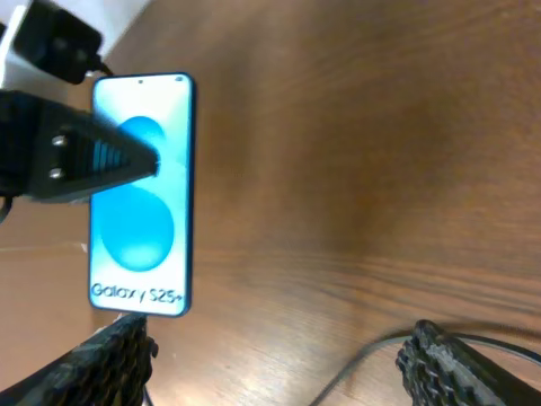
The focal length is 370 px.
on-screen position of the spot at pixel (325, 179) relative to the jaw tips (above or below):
above
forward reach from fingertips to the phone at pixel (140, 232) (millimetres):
137
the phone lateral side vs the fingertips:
left
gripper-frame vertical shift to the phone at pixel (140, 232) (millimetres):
47 down
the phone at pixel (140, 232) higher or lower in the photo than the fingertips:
higher
